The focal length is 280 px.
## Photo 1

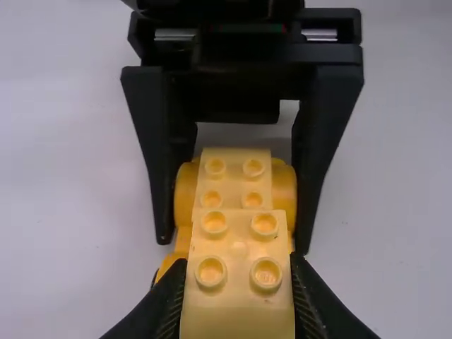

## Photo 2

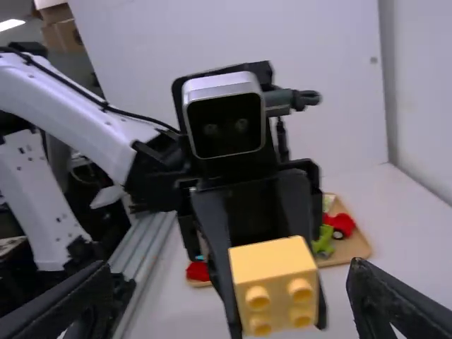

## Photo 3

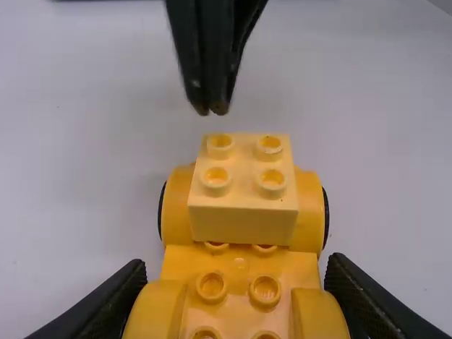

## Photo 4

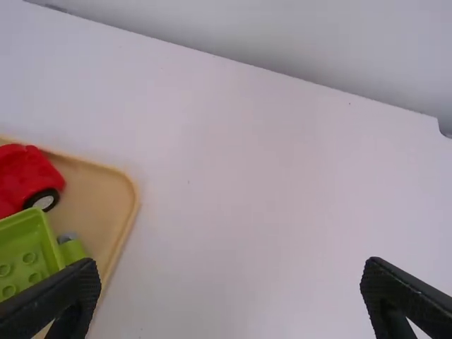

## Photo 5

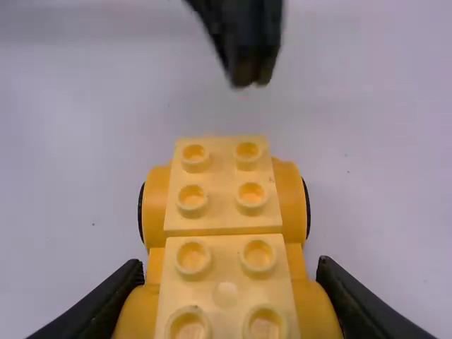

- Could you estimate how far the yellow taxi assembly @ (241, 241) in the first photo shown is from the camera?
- 93 millimetres
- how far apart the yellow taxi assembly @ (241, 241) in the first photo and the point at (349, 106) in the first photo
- 65 millimetres
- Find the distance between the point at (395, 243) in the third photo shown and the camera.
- 118 millimetres
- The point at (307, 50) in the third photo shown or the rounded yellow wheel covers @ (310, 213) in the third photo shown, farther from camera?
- The point at (307, 50) in the third photo shown
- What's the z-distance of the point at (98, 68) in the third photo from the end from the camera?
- 227 millimetres
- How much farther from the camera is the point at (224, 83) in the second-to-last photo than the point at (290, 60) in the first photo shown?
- 242 millimetres
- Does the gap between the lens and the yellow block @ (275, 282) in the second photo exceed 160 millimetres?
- No
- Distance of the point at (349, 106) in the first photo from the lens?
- 105 millimetres
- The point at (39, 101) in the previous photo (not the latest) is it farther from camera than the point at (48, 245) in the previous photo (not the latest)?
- Yes
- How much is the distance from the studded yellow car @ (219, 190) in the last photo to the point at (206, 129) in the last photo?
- 87 millimetres
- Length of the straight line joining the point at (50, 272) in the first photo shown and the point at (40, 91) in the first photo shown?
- 158 millimetres
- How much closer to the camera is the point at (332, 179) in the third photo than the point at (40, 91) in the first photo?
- 79 millimetres
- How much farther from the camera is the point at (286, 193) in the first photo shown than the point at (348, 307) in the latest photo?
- 55 millimetres
